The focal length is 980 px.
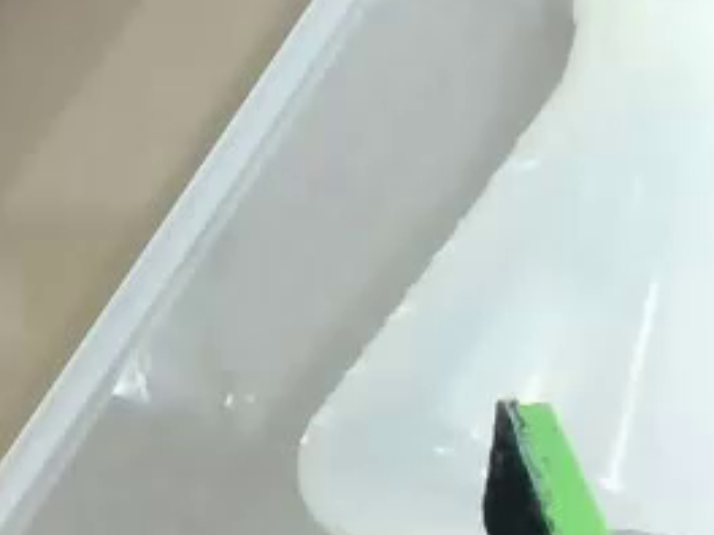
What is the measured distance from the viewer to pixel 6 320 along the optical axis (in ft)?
0.770

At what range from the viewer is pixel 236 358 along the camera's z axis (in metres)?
0.249

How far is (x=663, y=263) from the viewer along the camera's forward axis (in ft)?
0.702

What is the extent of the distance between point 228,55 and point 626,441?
14.0cm

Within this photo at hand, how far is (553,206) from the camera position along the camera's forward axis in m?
0.213

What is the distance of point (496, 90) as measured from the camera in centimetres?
27.2

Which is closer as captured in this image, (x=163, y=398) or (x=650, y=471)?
(x=650, y=471)

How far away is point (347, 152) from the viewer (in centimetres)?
25.8

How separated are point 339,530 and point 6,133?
12.8 centimetres

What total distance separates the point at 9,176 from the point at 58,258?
24 mm

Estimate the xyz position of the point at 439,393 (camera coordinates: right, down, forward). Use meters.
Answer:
(0.017, 0.026, 0.200)

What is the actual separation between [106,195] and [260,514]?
0.093 meters

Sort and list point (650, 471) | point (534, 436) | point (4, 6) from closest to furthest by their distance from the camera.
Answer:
1. point (534, 436)
2. point (650, 471)
3. point (4, 6)

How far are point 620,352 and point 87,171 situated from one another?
13.7 centimetres

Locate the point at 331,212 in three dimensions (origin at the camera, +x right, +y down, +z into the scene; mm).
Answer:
(-7, -14, 257)

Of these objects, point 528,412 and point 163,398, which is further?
point 163,398

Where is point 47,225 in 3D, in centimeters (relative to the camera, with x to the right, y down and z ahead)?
(-7.8, -1.0, 23.8)

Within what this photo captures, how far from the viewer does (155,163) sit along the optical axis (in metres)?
0.248

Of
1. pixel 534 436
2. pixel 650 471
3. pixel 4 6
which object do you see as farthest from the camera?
pixel 4 6

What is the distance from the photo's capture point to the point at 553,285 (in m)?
0.206

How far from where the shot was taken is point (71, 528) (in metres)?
0.236

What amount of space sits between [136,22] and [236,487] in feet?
0.409

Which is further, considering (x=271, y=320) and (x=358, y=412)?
(x=271, y=320)
